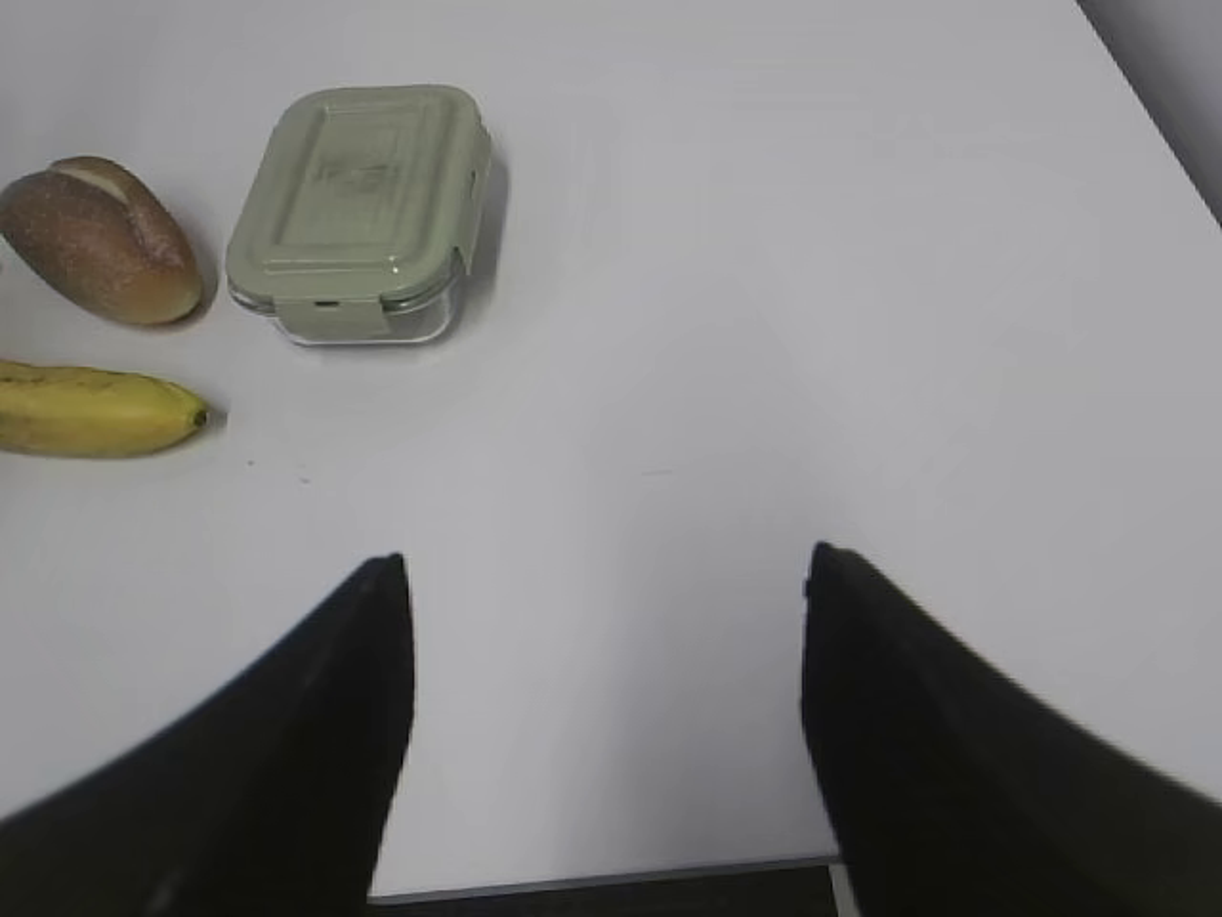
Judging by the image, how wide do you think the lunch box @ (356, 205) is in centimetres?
10.7
